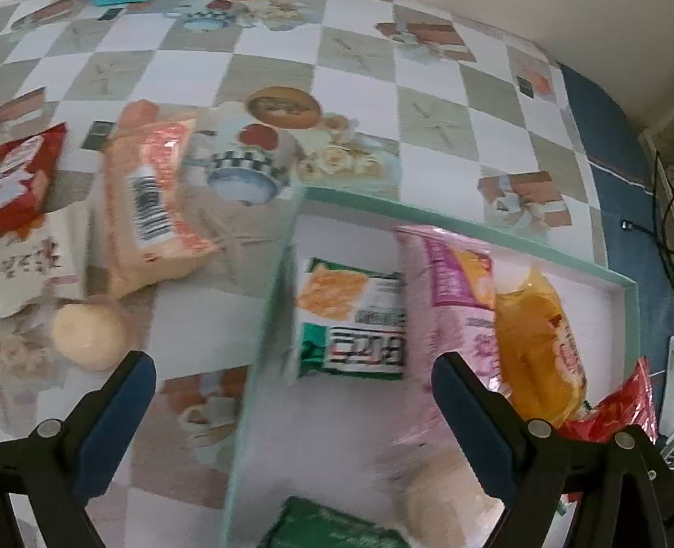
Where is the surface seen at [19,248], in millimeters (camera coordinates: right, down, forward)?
(-182, -13, 141)

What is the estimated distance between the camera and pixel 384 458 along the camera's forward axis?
0.571 feet

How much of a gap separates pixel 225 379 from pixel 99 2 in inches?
14.92

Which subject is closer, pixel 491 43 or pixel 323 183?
pixel 323 183

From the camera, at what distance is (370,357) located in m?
0.16

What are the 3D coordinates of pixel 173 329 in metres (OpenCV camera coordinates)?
(-0.086, 0.030, 0.171)

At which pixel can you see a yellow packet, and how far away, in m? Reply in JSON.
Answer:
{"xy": [539, 351], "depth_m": 0.170}

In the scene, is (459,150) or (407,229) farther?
(459,150)

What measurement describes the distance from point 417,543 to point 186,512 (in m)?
0.13

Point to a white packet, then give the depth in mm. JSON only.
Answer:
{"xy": [31, 265], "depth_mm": 141}

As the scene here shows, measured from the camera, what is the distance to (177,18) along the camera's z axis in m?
0.23

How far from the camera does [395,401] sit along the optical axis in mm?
184

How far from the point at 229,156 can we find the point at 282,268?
0.09 m

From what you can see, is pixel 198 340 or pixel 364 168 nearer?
pixel 198 340

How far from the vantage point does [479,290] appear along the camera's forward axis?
0.489 ft

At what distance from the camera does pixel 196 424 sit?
0.16 m

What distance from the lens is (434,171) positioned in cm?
23.0

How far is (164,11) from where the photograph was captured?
0.750ft

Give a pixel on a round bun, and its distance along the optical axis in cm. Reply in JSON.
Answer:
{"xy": [91, 336], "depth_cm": 13.3}

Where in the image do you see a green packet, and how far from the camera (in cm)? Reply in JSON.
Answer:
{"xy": [327, 545], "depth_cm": 13.3}

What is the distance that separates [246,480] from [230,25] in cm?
33.3

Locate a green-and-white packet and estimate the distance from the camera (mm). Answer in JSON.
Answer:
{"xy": [353, 322], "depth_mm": 160}

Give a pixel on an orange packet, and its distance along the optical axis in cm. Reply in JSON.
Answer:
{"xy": [150, 208], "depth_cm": 14.4}
